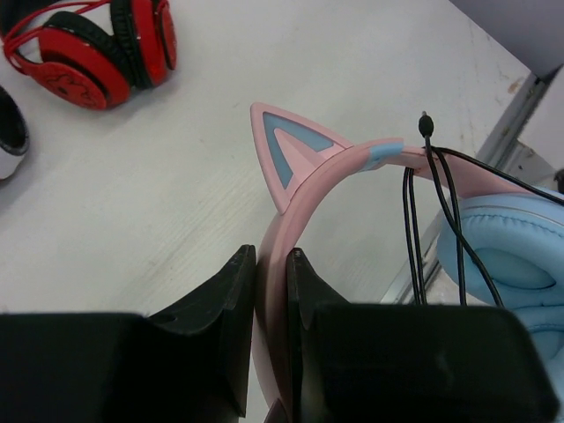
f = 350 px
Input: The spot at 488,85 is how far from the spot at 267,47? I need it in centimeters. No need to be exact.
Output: 33 centimeters
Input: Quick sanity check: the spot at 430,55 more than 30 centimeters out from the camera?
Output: yes
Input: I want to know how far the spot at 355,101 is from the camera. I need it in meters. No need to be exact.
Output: 0.44 meters
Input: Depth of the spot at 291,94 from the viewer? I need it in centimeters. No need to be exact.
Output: 42 centimeters
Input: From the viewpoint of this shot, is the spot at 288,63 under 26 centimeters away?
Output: no
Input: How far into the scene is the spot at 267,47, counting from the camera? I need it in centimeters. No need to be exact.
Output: 44 centimeters
